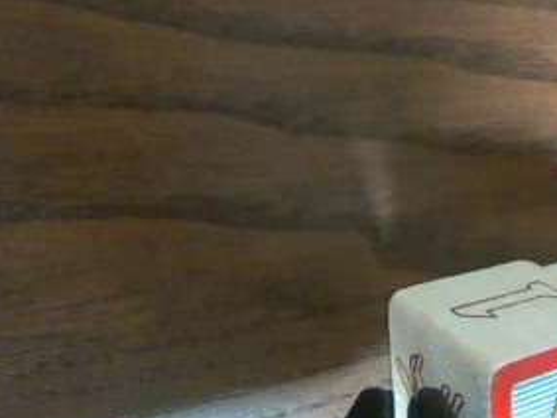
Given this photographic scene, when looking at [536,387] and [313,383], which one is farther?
[313,383]

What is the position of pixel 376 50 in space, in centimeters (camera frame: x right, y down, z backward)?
(1.5, -2.4, -9.6)

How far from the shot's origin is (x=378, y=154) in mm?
100

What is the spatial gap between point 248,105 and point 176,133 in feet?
0.035

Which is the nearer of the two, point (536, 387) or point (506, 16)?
point (536, 387)

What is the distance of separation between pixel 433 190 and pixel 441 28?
0.026 meters

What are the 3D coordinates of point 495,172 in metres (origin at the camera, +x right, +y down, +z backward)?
(0.038, -0.006, -0.107)

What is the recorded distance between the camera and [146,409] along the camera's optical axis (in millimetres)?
98

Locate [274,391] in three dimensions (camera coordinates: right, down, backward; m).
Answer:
(0.000, 0.029, -0.104)

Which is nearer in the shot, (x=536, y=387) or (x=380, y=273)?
(x=536, y=387)

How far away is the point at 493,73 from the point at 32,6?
2.67 inches

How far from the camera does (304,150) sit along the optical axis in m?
0.096

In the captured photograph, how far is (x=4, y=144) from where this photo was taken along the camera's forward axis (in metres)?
0.085

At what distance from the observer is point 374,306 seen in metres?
0.106

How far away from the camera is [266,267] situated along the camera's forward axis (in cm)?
9.9

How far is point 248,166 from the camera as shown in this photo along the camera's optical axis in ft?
0.310

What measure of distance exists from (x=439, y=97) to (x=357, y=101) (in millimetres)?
15

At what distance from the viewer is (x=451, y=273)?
4.28 inches

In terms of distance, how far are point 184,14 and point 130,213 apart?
0.028 meters

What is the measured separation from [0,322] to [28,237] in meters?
0.012

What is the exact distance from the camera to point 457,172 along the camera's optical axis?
0.343 ft
